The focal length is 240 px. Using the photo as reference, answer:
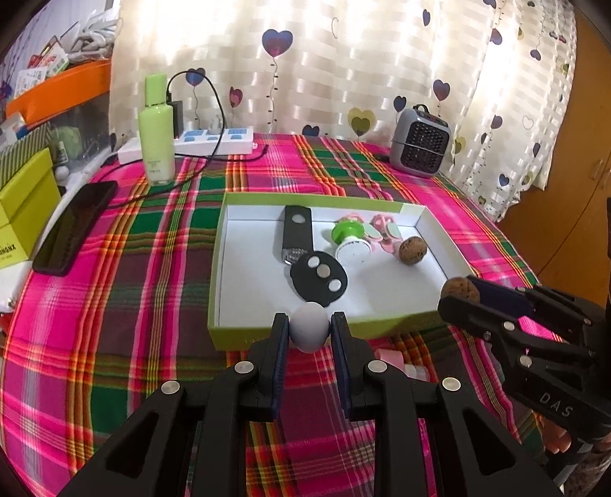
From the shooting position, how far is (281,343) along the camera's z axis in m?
0.093

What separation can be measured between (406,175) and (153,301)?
18.32 inches

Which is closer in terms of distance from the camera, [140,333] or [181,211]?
[140,333]

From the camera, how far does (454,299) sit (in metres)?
0.122

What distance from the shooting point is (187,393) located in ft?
0.210

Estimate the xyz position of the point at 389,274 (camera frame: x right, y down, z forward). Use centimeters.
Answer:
(8.3, 2.5, 23.0)

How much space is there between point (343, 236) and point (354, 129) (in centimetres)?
44.6

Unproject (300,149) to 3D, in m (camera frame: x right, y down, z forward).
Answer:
(-0.010, -0.186, 0.433)

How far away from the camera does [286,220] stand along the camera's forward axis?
22.9 centimetres

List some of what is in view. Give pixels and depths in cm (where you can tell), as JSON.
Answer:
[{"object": "green-rimmed white box", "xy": [226, 242]}, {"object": "small grey-white egg-shaped ball", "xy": [309, 332], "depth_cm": 11.0}]

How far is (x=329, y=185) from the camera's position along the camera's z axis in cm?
33.0

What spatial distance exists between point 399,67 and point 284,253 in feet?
1.820

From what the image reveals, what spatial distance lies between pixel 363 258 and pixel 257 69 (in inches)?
17.48

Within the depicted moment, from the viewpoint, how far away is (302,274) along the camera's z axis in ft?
0.635

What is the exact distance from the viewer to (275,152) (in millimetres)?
408

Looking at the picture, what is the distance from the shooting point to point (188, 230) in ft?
0.751

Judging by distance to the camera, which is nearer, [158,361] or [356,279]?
[158,361]

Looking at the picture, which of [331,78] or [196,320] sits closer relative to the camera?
[196,320]
